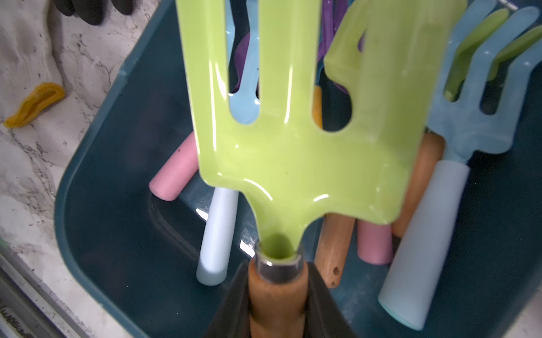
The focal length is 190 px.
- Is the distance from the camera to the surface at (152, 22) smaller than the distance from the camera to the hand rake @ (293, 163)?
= no
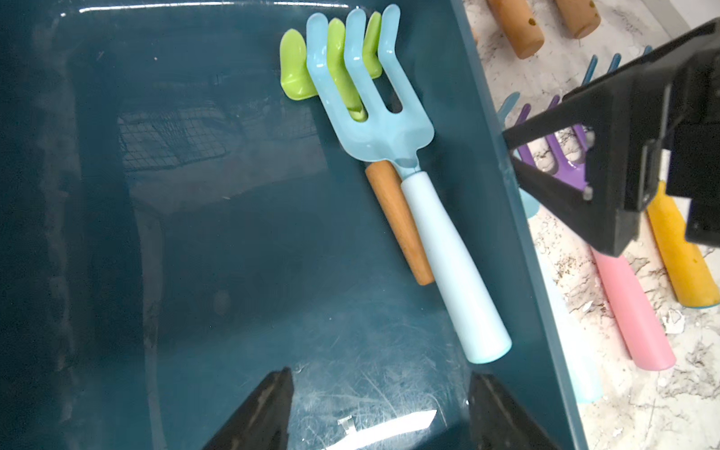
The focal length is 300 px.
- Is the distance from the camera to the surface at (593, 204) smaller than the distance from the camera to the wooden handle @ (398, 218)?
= yes
